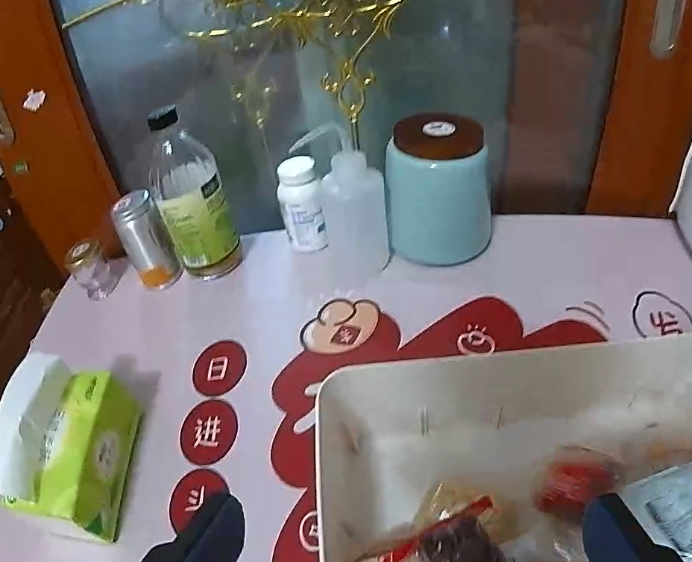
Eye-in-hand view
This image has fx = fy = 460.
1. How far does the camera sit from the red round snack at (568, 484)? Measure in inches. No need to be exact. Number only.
10
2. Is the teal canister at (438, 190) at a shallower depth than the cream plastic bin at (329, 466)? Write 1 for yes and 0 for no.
0
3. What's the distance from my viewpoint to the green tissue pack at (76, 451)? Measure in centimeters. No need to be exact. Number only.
29
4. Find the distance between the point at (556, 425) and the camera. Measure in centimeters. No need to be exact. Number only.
32
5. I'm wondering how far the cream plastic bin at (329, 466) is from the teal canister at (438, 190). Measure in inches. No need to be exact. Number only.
11
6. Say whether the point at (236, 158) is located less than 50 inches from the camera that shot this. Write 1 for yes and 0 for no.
1
